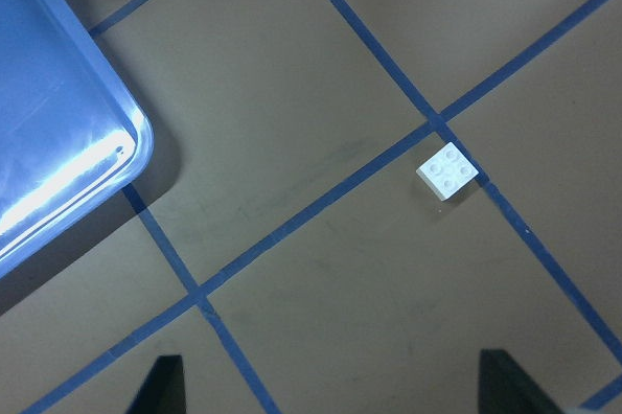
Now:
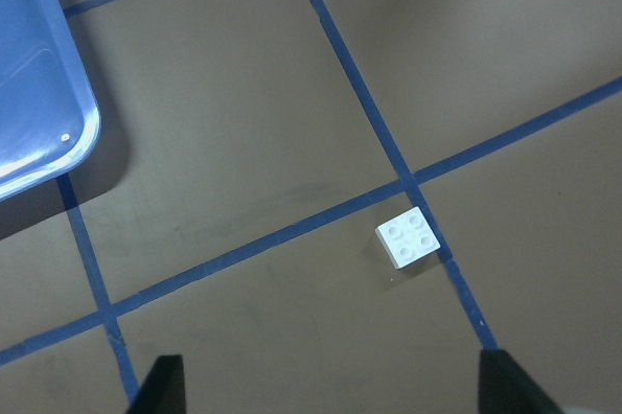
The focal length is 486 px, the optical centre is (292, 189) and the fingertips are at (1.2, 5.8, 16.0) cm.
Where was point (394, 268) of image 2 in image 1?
[440, 201]
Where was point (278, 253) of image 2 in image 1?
[334, 210]
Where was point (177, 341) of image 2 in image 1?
[264, 305]
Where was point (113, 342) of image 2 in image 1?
[209, 317]
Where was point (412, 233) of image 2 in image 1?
[451, 166]
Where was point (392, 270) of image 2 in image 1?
[439, 202]
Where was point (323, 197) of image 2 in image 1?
[363, 152]
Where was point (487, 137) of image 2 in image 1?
[500, 65]
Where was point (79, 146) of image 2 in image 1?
[141, 154]
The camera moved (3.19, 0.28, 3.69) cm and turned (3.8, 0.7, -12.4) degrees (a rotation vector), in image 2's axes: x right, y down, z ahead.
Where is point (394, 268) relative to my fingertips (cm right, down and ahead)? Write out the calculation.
Same point in image 1: (440, 201)
Lens distortion: small
Corrected for the turn = (440, 201) rotated by (-3.8, -0.7, 12.4) degrees = (425, 264)
Parallax in x = 425 − 394 = 31 px
Pixels from centre = 425 − 292 = 133 px
Depth = (focal length × move right − pixels from centre × move ahead) ÷ parallax = (486 × 3.19 − 133 × 3.69) ÷ 31 = (1550.34 − 490.77) ÷ 31 = 1059.57 ÷ 31 = 34.2 cm
Right of the camera = (x − centre x) × depth ÷ focal length = (394 − 292) × 34.2 ÷ 486 = 7.2 cm
Down from the camera = (y − centre y) × depth ÷ focal length = (268 − 189) × 34.2 ÷ 486 = 5.6 cm
Offset = (right, down, depth) − fingertips = (7.2, 5.6, 34.2) − (1.2, 5.8, 16.0) = (6.0, -0.2, 18.2) cm
Between the fingers? no
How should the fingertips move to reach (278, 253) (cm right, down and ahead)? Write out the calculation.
Same point in image 1: (334, 210)
Lens distortion: small
Corrected for the turn = (334, 210) rotated by (-3.8, -0.7, 12.4) degrees = (319, 250)
Parallax in x = 319 − 278 = 41 px
Pixels from centre = 319 − 292 = 27 px
Depth = (focal length × move right − pixels from centre × move ahead) ÷ parallax = (486 × 3.19 − 27 × 3.69) ÷ 41 = (1550.34 − 99.63) ÷ 41 = 1450.71 ÷ 41 = 35.4 cm
Right of the camera = (x − centre x) × depth ÷ focal length = (278 − 292) × 35.4 ÷ 486 = -1.0 cm
Down from the camera = (y − centre y) × depth ÷ focal length = (253 − 189) × 35.4 ÷ 486 = 4.7 cm
Offset = (right, down, depth) − fingertips = (-1.0, 4.7, 35.4) − (1.2, 5.8, 16.0) = (-2.2, -1.1, 19.4) cm
Between the fingers? no
